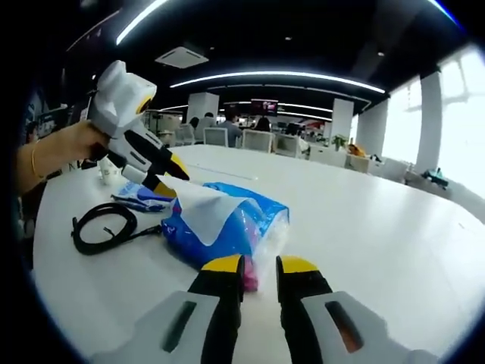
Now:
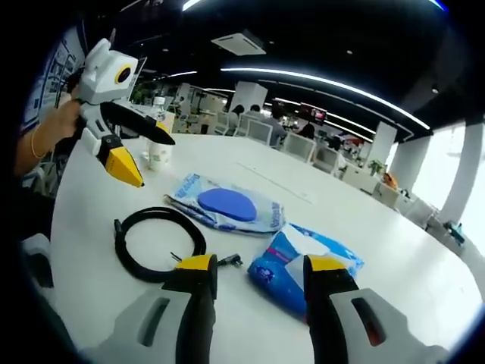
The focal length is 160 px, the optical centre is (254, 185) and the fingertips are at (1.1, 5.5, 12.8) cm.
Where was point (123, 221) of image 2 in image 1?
[80, 220]
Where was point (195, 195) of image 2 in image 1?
[135, 191]
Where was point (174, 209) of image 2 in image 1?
[116, 203]
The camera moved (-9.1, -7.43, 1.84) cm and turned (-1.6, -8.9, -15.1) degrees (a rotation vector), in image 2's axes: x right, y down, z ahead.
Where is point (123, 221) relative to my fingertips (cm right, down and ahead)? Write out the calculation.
Match in image 1: (80, 220)
Lens distortion: too large to triangulate
Depth by eye ≈ 16.8 cm
Right of the camera ≈ -18.8 cm
Down from the camera ≈ 5.2 cm
From the fingertips = (right, down, depth) - fingertips = (-18.8, 5.2, 16.8) - (1.1, 5.5, 12.8) = (-19.9, -0.3, 4.0) cm
Between the fingers? no
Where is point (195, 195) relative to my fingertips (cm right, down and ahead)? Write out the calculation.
Match in image 1: (135, 191)
Lens distortion: too large to triangulate
Depth by eye ≈ 29.4 cm
Right of the camera ≈ -11.4 cm
Down from the camera ≈ 1.9 cm
From the fingertips = (right, down, depth) - fingertips = (-11.4, 1.9, 29.4) - (1.1, 5.5, 12.8) = (-12.5, -3.6, 16.6) cm
Between the fingers? no
